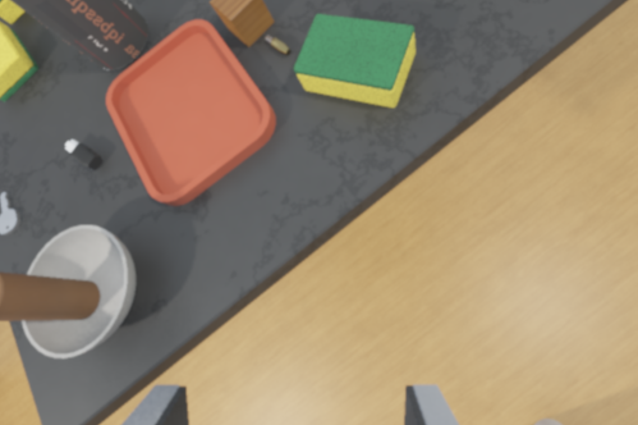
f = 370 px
Q: What is the remaining forward travel for the fingers to reach the block at (242, 10)?
A: ~26.8 cm
Q: Up-down offset from the TCP line to the plug at (279, 45), per the wrist camera?
A: 16.9 cm up
Q: whats the distance to the cylinder at (30, 297) from the gripper fingers
A: ~26.8 cm
Q: Required end-effector translation to the plug at (83, 155)?
A: 23.8 cm left, 6.6 cm up and 27.9 cm forward
Q: What is the remaining forward travel for the fingers to reach the bowl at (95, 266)?
A: ~23.3 cm
